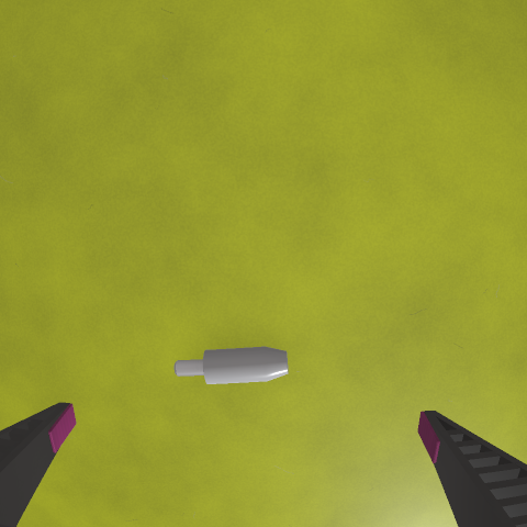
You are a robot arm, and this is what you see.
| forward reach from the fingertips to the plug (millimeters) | 17 |
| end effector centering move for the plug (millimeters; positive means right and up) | (-3, 12) |
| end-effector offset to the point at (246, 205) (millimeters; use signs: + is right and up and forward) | (1, 62, 28) |
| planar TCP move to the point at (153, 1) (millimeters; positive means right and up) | (-30, 131) |
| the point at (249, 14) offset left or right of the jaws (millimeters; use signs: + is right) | 2 |
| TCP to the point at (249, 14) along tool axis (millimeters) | 27 |
